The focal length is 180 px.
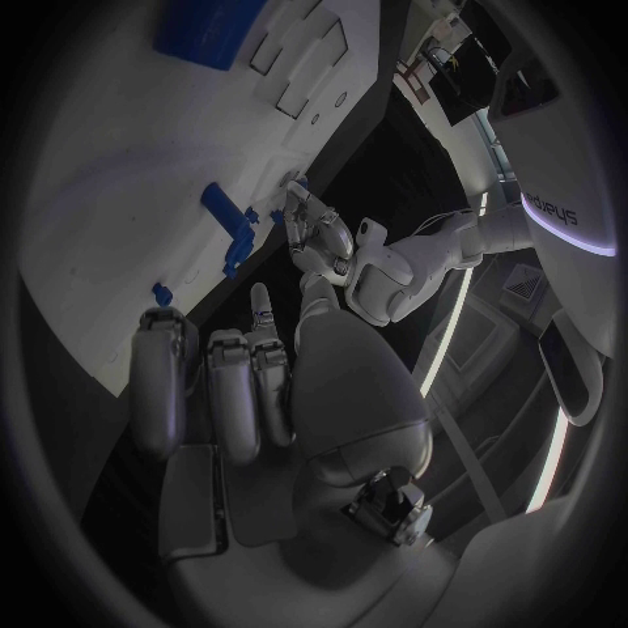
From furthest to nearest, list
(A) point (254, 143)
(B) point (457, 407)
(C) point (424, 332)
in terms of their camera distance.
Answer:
(B) point (457, 407) → (C) point (424, 332) → (A) point (254, 143)

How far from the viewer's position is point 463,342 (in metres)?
1.940

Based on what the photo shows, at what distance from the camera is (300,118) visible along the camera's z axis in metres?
0.148

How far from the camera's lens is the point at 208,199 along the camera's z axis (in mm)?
105

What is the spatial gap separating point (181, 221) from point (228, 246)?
0.148m

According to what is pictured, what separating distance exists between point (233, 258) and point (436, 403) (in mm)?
2755

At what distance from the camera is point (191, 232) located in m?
0.120

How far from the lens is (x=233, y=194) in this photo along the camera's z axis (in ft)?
0.528

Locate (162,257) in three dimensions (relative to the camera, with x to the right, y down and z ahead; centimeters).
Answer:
(-10.9, -3.4, 10.2)

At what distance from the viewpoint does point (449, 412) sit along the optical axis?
1.790 metres

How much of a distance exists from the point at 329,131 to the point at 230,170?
8.37 inches

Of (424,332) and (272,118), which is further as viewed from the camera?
(424,332)

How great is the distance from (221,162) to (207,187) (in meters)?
0.018

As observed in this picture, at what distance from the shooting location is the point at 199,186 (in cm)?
9.4

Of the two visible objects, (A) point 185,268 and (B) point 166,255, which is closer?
(B) point 166,255

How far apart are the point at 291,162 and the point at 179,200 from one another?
181mm

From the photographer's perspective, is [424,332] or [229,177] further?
[424,332]

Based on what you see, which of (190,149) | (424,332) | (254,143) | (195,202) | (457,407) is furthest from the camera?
(457,407)

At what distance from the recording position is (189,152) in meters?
0.077

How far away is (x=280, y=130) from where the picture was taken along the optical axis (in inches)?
5.68

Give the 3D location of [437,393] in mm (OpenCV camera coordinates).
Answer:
(1794, 898, 1974)

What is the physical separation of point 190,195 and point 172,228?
0.022 meters

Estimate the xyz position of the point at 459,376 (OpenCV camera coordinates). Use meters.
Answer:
(2.098, 0.704, 1.854)
